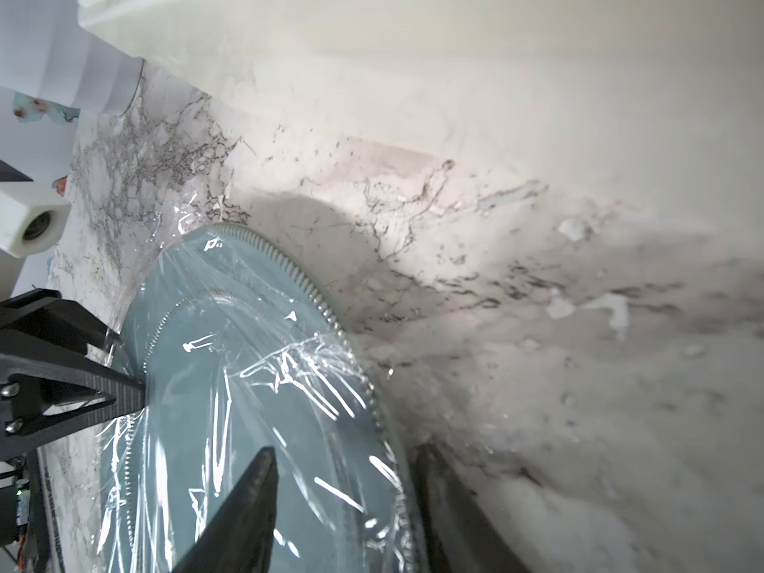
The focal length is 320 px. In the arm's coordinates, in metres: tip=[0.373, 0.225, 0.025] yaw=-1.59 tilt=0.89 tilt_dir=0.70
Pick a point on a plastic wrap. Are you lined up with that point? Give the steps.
Plastic wrap: at (235, 339)
Going straight down, the gripper lands at: (356, 459)
Gap right in the picture ≈ -0.067 m
Gap up in the picture ≈ 0.035 m
Picture right, in the arm's axes = (cos(yaw), sin(yaw)) = (cos(-1.59), sin(-1.59)) = (-0.019, -1.000)
Picture up, in the arm's axes = (-sin(yaw), cos(yaw)) = (1.000, -0.019)
Move = gap right * picture right + gap up * picture up = -0.067 * (-0.019, -1.000) + 0.035 * (1.000, -0.019) = (0.036, 0.066) m
Goal = tip + move = (0.373, 0.225) + (0.036, 0.066) = (0.409, 0.291) m
Distance to move = sqrt(0.036^2 + 0.066^2) = 0.075 m
Lined up (within 0.02 m)? 0.075 >= 0.02, so no
